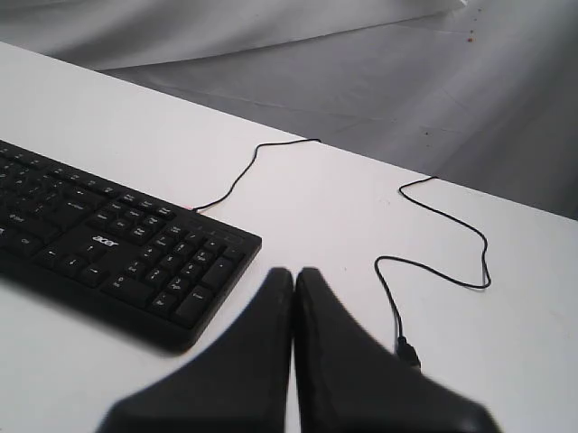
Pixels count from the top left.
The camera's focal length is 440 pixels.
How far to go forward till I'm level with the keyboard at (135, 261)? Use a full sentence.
Along the gripper's pointing direction, the keyboard at (135, 261) lies ahead of the fingertips by 8.7 inches.
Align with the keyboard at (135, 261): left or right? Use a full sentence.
In the photo, the keyboard at (135, 261) is found to the left of the gripper.
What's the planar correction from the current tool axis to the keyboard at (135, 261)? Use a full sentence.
The in-plane displacement from the gripper axis to the keyboard at (135, 261) amounts to 4.8 inches to the left and 3.9 inches down.
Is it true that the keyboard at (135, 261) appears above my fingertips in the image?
Yes.
